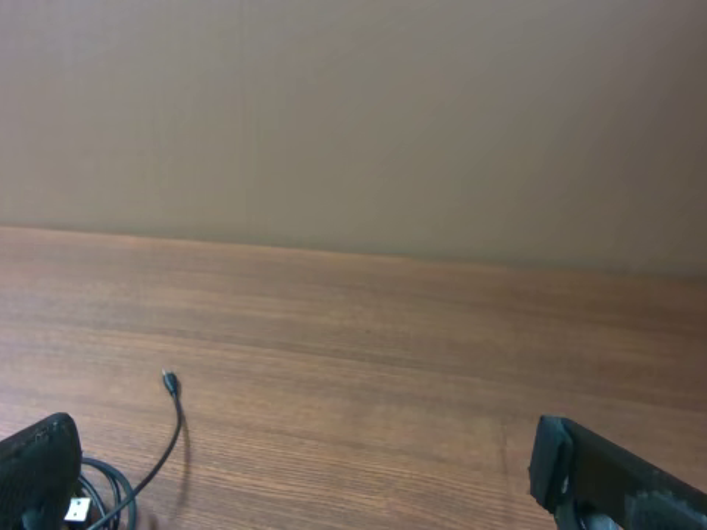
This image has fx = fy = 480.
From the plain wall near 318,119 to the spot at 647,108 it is 36 cm.
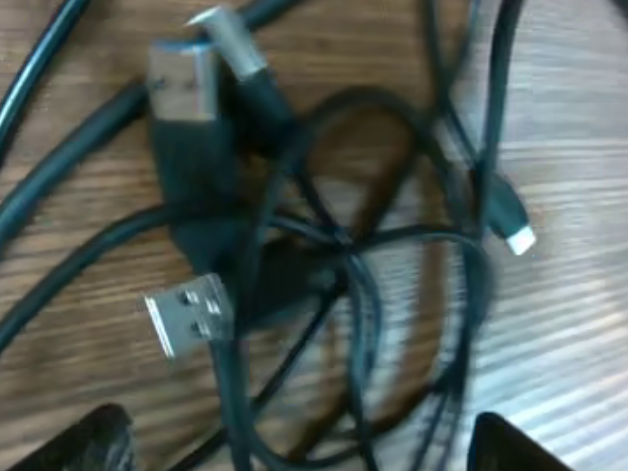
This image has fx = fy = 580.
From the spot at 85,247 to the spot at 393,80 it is 8 cm.
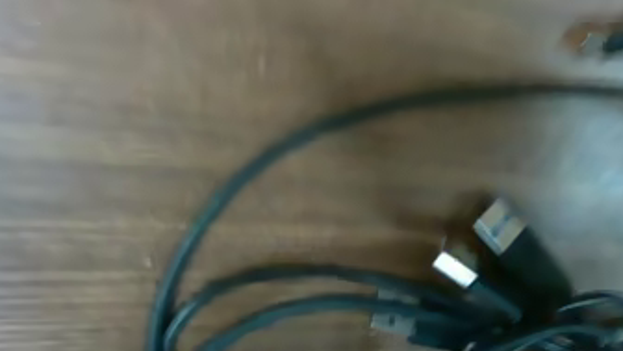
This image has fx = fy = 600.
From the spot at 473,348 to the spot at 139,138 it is 11 cm.
